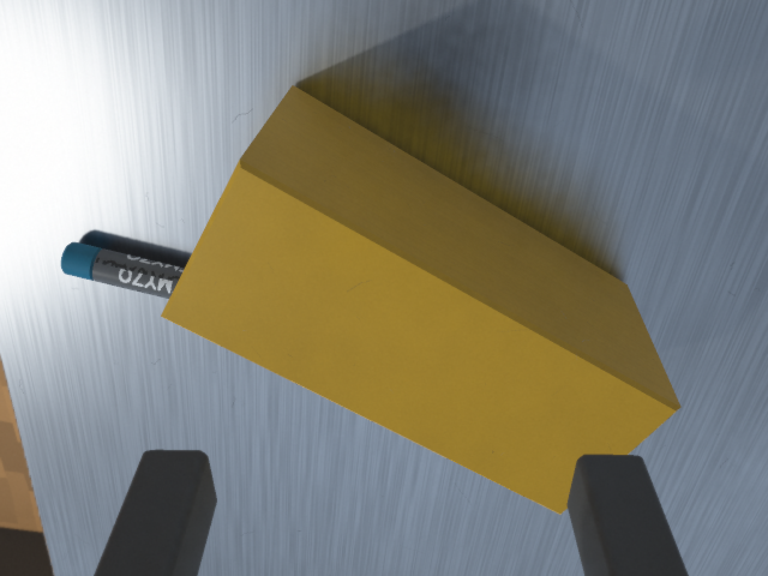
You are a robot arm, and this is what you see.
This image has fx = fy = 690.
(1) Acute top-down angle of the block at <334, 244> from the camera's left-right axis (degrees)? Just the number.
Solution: 31
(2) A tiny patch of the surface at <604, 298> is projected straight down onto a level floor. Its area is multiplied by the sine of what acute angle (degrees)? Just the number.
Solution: 0
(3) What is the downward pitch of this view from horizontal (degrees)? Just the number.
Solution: 59
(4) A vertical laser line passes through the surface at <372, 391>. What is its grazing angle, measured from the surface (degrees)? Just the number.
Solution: 90
